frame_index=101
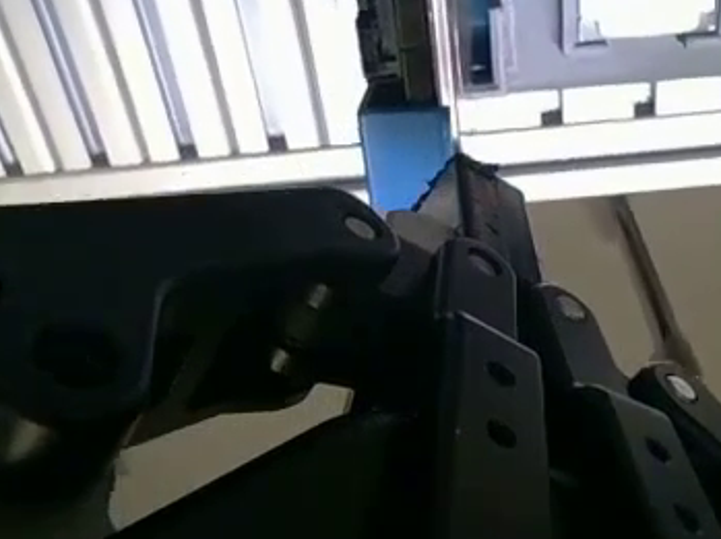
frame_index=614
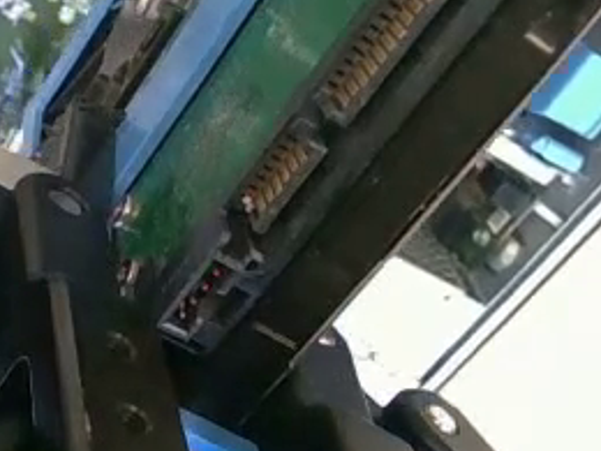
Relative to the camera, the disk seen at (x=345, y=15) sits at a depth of 0.11 m.
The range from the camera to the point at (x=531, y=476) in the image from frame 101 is 0.08 m.
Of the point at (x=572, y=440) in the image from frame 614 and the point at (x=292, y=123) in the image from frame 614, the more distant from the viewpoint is the point at (x=572, y=440) in the image from frame 614.
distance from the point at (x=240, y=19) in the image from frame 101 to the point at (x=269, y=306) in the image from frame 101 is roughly 0.25 m
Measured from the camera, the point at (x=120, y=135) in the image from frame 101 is 0.37 m away.
